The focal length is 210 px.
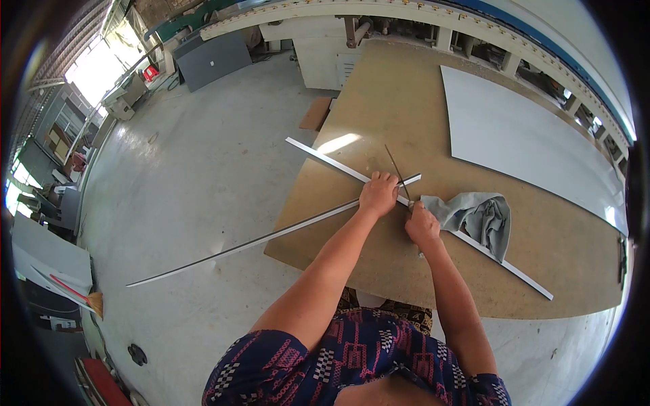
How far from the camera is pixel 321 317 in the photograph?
0.759 ft

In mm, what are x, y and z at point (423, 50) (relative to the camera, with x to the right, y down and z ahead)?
(551, -810, 882)

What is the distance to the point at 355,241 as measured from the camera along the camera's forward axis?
370mm

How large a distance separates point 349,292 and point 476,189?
0.475 m

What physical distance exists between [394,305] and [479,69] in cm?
128.8

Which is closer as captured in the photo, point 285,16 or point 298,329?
point 298,329

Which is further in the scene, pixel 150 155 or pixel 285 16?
pixel 150 155

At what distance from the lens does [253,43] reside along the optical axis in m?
2.471

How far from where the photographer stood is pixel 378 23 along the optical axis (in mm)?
985

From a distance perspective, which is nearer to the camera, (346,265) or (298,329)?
(298,329)

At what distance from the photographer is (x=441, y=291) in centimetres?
31.6

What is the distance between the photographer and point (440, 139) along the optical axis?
1.933 feet

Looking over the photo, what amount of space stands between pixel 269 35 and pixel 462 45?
134.2cm

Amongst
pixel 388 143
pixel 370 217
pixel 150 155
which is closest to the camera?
pixel 370 217

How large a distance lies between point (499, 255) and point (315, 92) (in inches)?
72.76

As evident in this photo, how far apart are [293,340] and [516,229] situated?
2.309 ft

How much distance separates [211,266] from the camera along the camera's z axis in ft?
3.642

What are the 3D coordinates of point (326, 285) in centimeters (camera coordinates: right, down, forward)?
(0.1, 13.1, 27.5)

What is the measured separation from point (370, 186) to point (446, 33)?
43.95 inches

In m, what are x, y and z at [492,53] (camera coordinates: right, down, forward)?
(1.275, -1.077, 0.922)

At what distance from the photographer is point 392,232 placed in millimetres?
489

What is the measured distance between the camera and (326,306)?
0.252 m

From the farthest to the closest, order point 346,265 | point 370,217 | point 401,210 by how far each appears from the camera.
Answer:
point 401,210
point 370,217
point 346,265
